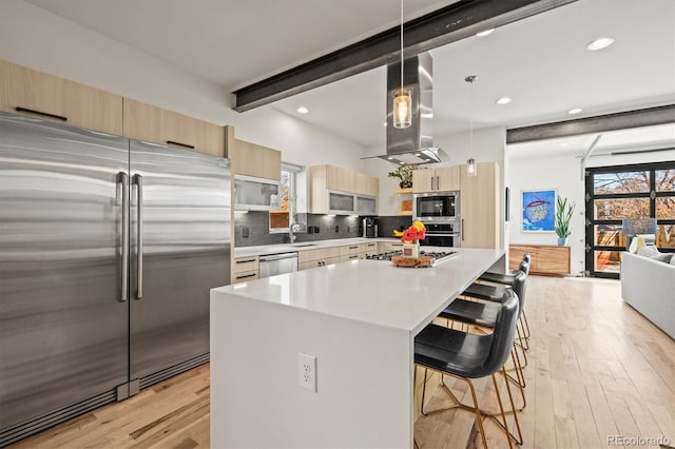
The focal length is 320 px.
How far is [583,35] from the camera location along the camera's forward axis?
2.70 meters

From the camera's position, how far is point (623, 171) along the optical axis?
6.70 m

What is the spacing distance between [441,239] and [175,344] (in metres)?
4.10

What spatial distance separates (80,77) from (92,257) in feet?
5.03

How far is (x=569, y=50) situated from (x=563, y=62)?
255 millimetres

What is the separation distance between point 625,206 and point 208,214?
26.9 ft

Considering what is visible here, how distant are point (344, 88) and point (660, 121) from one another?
426 cm

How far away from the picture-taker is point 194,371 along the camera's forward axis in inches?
104

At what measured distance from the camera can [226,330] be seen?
1496 mm

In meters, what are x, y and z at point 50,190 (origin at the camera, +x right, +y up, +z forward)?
(-1.69, 0.20, 1.88)

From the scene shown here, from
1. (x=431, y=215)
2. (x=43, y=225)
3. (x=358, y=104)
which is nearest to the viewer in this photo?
(x=43, y=225)

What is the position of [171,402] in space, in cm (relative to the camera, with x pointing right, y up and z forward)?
(-113, -121, 217)

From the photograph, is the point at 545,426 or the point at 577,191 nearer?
the point at 545,426

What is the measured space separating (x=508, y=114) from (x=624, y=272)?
290cm

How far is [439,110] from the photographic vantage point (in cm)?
452

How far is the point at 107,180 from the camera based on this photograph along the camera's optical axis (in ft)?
6.93

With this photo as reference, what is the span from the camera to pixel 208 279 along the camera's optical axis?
2.76 meters

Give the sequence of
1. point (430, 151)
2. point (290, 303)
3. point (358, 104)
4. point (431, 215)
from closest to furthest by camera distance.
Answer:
point (290, 303), point (430, 151), point (358, 104), point (431, 215)

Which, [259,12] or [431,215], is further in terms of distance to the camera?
[431,215]

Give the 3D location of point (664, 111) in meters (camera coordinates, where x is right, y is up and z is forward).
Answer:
(4.36, 1.51, 4.24)

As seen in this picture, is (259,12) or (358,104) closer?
(259,12)

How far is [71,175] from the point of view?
6.40ft

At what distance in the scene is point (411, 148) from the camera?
2.99 meters
